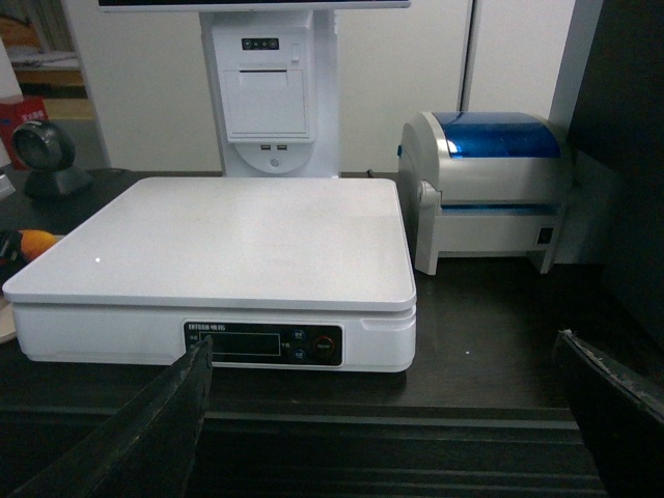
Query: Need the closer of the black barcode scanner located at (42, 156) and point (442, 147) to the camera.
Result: Point (442, 147).
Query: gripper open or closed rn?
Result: Open.
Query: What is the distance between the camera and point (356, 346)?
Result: Around 34.7 centimetres.
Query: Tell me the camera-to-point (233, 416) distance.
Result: Around 36.3 centimetres.
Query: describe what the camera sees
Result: A white checkout-style scale with a built-in receipt printer sits on a dark counter, next to a white and blue label printer, with gripper fingers at the bottom edges.
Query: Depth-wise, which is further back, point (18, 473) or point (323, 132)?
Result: Point (323, 132).
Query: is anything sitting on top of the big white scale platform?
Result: No, it's empty.
